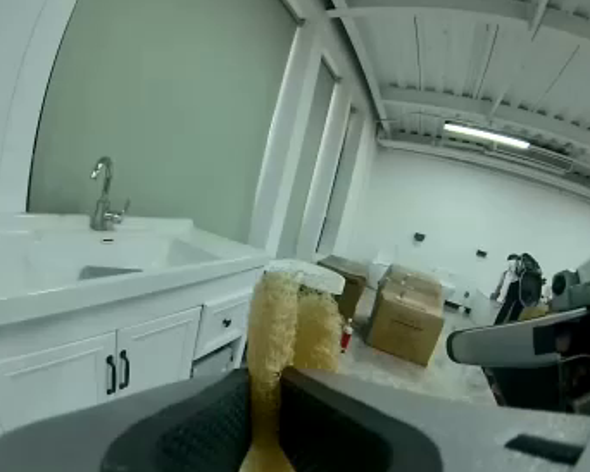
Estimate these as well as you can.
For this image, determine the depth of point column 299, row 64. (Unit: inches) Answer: 77.6 in
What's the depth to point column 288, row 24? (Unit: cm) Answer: 186.7 cm
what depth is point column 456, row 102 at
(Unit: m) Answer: 3.065 m
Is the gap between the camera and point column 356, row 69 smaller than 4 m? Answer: Yep
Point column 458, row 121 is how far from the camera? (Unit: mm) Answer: 3452 mm
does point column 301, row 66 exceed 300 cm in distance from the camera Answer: Nope
